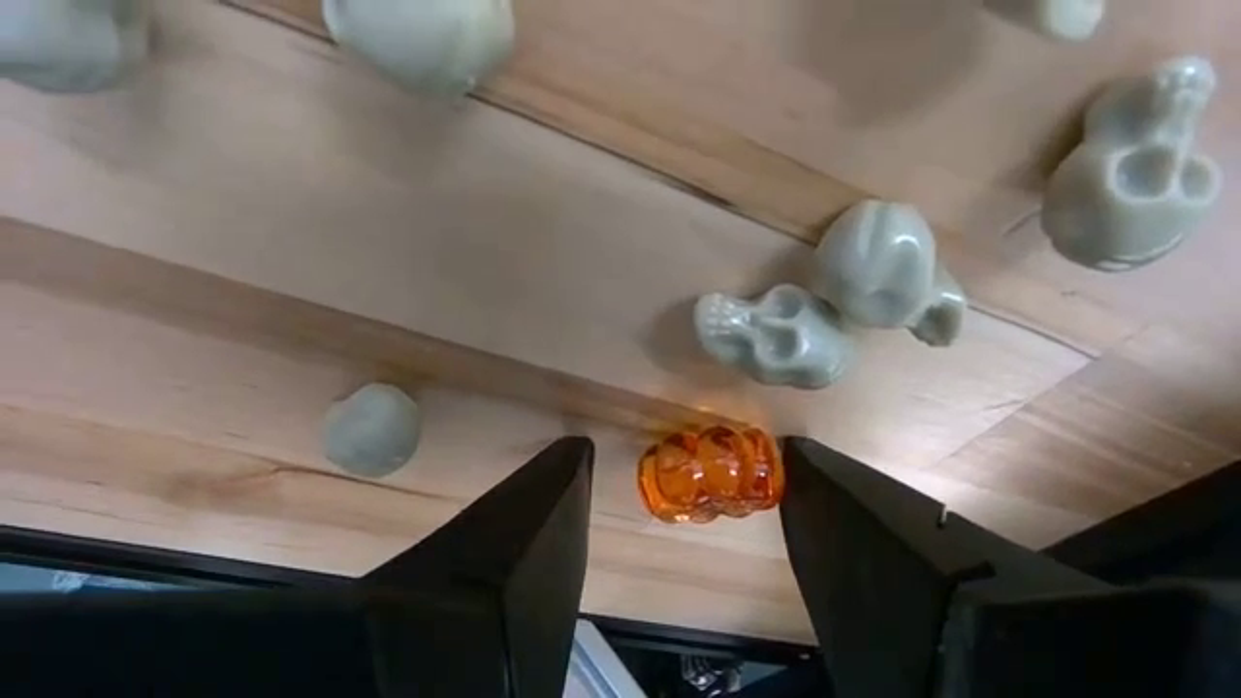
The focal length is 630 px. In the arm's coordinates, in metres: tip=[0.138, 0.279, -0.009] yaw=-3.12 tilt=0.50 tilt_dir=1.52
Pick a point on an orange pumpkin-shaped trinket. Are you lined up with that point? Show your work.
Orange pumpkin-shaped trinket: at (708, 472)
Going straight down, the gripper lands at: (693, 454)
Gap right in the image ≈ 0.002 m
Gap up in the image ≈ 0.009 m (measured parallel to the ground, though from here the point appears below the landing spot)
Image right, in the arm's axes = (cos(yaw), sin(yaw)) = (cos(-3.12), sin(-3.12)) = (-1.000, -0.022)
Image up, in the arm's axes = (-sin(yaw), cos(yaw)) = (0.022, -1.000)
Move = gap right * image right + gap up * image up = 0.002 * (-1.000, -0.022) + 0.009 * (0.022, -1.000) = (-0.002, -0.009) m
Goal = tip + move = (0.138, 0.279) + (-0.002, -0.009) = (0.136, 0.270) m
Length of the move = sqrt((-0.002)^2 + (-0.009)^2) = 0.009 m
Lined up (within 0.02 m)? 0.009 < 0.02, so yes
